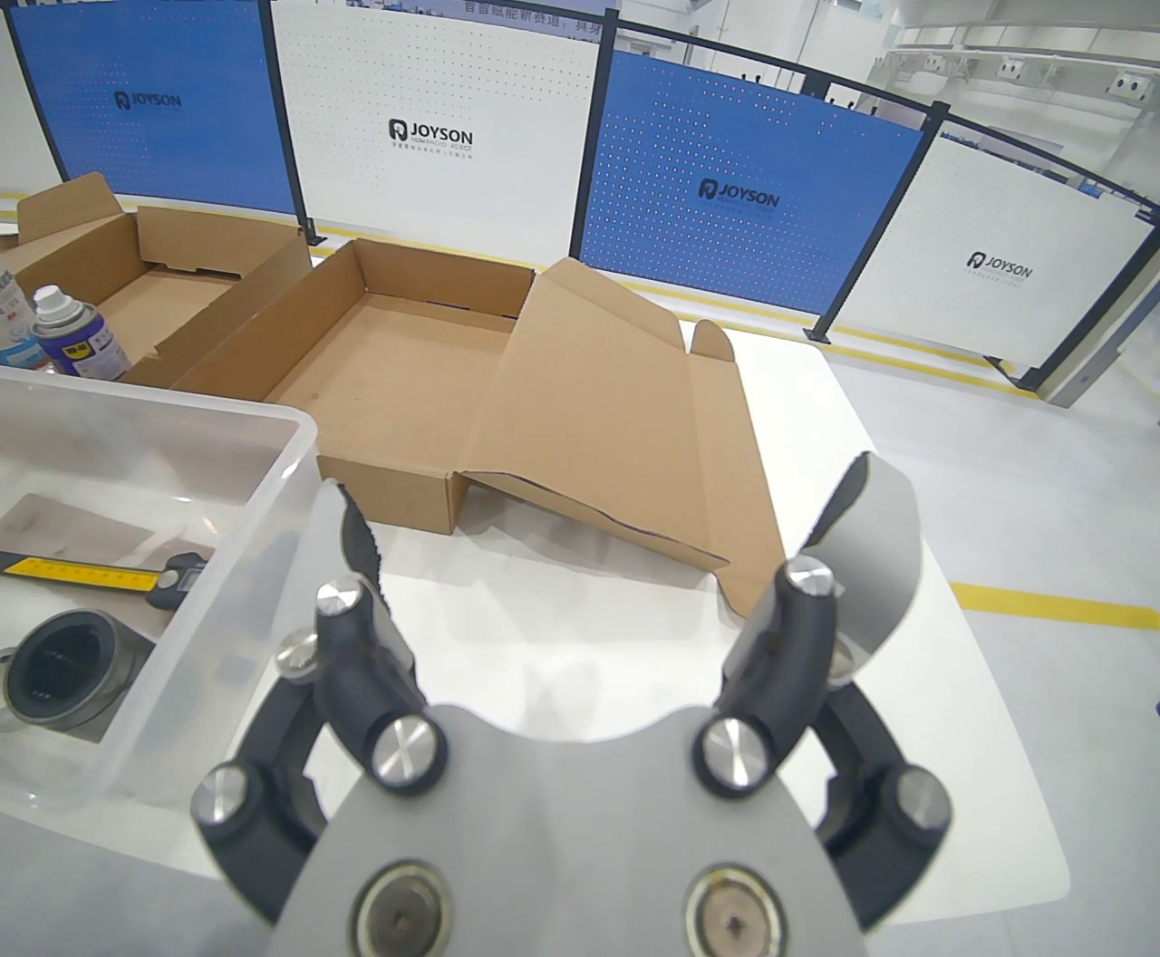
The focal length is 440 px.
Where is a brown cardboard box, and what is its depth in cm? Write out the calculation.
Pixel: (582, 407)
Edge pixels: (238, 330), (760, 463)
Apparent size = sqrt((760 - 238)**2 + (463 - 330)**2) = 539 px
Physical size ~ 47.9 cm
Distance from the camera = focal length * physical size / apparent size = 440 * 47.9 / 539 = 39.1 cm
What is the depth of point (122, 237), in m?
0.45
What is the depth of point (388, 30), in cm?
173.0
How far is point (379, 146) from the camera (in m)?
2.06
